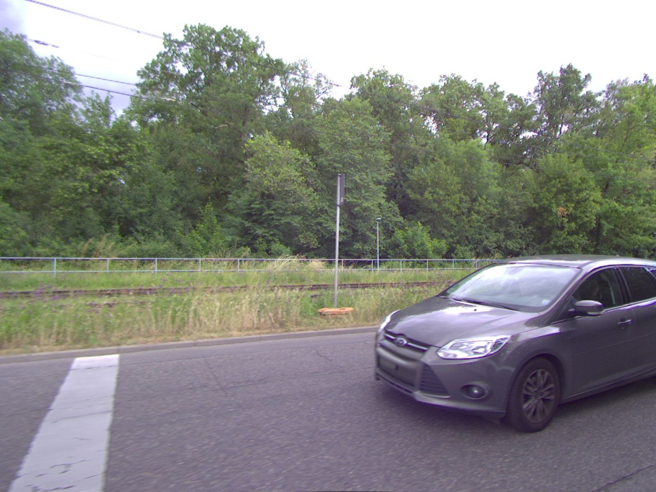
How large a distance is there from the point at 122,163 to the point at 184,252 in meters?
7.41

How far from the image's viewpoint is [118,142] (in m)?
26.2

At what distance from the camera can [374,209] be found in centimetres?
2807

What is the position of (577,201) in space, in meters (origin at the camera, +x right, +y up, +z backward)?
(21.53, 3.66, -33.63)

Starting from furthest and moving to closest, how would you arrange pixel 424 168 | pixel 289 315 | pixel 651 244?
pixel 651 244, pixel 424 168, pixel 289 315

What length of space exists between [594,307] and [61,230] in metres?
35.5

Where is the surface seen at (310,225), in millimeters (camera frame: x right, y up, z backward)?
(-1371, 1558, -32607)

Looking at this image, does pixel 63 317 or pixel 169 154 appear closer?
pixel 63 317

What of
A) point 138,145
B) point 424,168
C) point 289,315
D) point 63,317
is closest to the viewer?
point 63,317

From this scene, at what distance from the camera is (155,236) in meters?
28.0

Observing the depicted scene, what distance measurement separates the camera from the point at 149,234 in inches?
1101

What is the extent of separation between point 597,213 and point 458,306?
127 feet

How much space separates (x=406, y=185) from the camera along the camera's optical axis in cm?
3722

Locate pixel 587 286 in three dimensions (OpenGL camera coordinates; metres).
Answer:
(2.86, -0.43, -4.27)

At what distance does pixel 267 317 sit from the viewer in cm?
765

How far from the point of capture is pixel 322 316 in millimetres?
8343

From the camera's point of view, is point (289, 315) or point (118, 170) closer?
point (289, 315)

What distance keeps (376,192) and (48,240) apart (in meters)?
20.7

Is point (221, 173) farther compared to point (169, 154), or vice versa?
point (221, 173)

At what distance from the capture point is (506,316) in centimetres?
354

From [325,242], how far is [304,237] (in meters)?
1.91

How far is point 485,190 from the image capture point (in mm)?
36389

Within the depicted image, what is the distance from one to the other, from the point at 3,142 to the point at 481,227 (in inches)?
1474
